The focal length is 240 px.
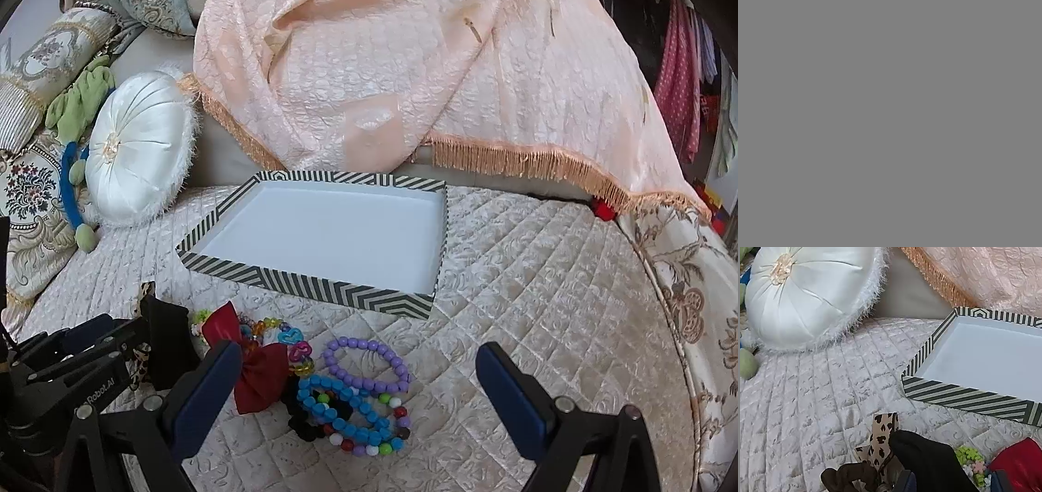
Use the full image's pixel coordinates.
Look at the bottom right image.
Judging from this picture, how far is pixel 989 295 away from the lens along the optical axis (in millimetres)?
410

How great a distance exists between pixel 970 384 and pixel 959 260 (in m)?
0.26

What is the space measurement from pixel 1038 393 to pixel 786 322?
0.47 m

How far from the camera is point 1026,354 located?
13.05 inches

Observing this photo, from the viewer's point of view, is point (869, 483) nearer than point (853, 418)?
Yes

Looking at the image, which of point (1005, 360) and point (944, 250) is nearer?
point (1005, 360)

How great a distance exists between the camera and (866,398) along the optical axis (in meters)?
0.33

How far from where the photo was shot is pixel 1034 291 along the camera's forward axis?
0.37 metres

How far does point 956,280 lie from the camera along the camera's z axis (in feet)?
1.50

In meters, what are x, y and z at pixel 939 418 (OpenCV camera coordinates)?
(0.056, 0.056, 0.267)

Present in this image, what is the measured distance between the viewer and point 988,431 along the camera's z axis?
0.774ft

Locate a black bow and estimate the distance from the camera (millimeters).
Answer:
(941, 487), 151 millimeters

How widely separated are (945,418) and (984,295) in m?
0.27

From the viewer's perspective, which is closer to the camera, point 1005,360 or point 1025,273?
point 1005,360

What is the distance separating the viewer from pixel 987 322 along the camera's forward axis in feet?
1.35

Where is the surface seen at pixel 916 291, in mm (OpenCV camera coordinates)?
(51, -183, 540)

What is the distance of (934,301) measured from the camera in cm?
52.8

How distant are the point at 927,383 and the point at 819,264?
333mm
